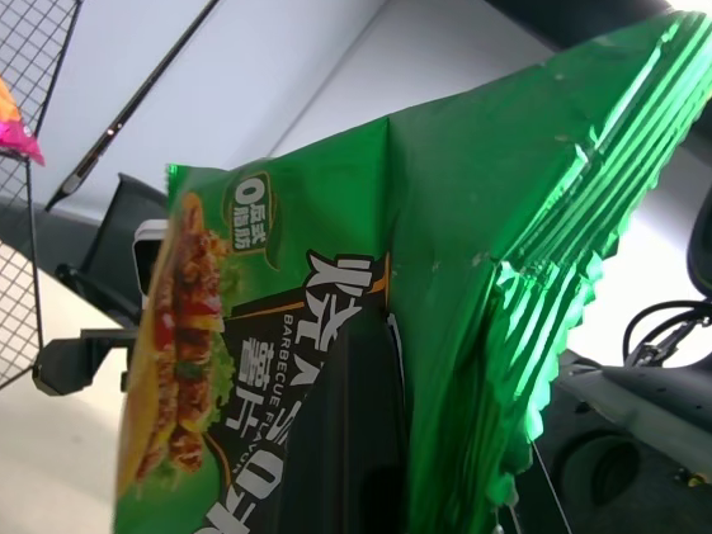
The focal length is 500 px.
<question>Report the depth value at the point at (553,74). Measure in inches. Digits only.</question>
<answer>3.2</answer>
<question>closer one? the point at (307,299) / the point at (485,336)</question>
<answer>point at (485,336)</answer>
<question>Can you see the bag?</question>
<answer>Yes.</answer>
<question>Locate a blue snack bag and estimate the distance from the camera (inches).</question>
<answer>Not in the image.</answer>
